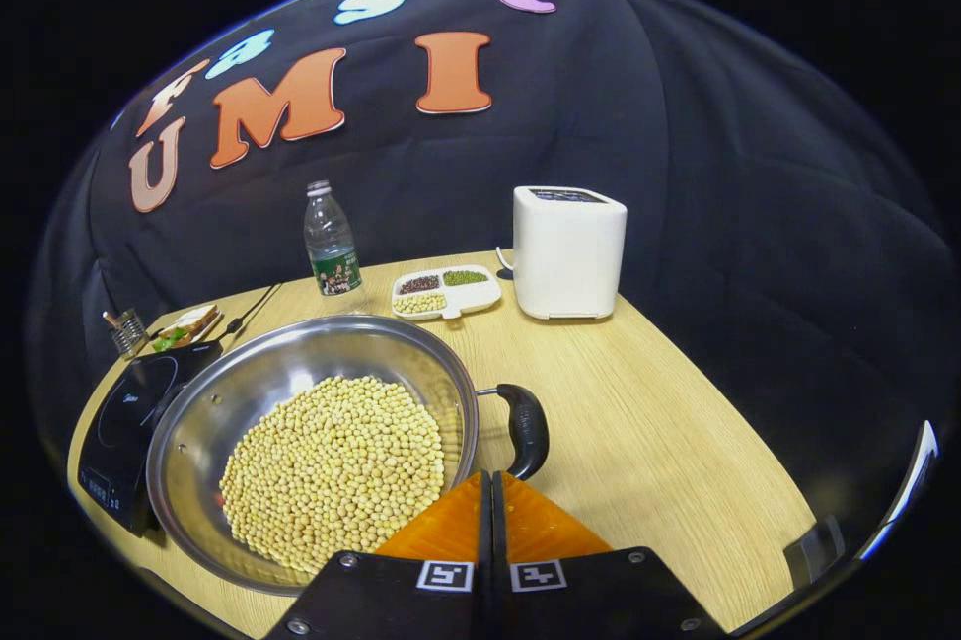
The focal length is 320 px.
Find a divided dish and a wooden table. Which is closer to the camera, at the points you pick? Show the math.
Divided dish: pixel (447, 292), depth ≈ 44.0 cm
Wooden table: pixel (644, 442), depth ≈ 22.0 cm
Comparison: 22.0 < 44.0
Closer to the camera: wooden table
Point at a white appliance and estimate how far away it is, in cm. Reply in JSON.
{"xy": [567, 252], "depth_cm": 32.2}
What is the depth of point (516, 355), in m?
0.332
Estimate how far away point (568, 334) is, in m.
0.360
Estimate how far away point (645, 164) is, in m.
0.581
